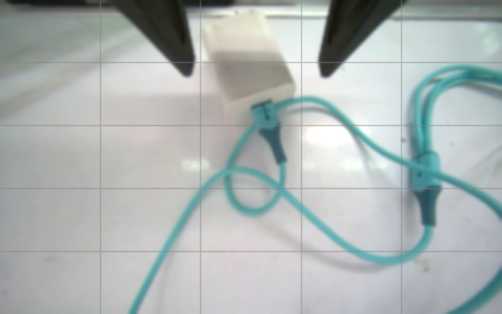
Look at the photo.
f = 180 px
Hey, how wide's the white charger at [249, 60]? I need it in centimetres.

4.3 cm

